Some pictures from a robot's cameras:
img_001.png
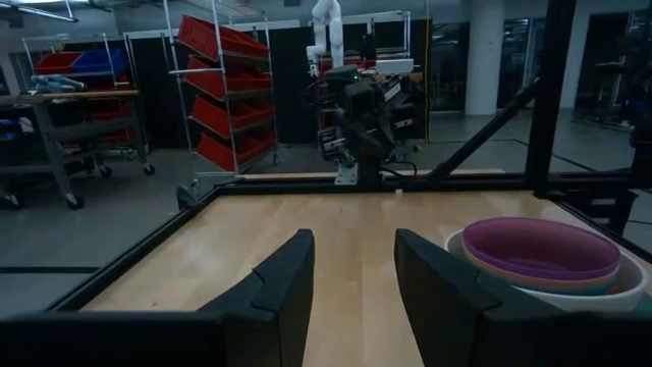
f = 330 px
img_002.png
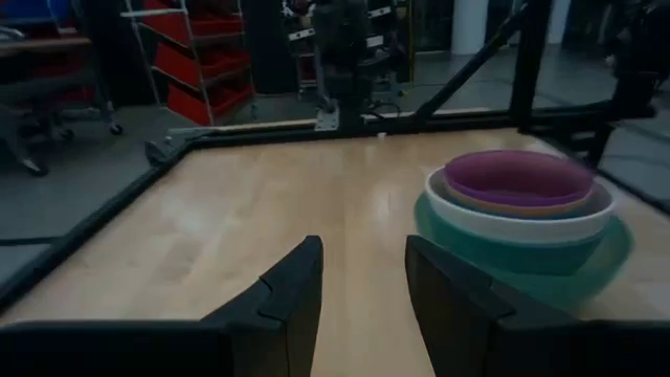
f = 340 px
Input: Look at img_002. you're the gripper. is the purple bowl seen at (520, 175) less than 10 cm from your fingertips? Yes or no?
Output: no
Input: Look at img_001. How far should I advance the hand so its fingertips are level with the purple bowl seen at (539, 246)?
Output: ~19.1 cm
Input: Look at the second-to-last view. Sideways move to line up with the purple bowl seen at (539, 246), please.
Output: right 20.0 cm
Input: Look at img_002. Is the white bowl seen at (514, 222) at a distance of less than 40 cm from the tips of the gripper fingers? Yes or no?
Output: yes
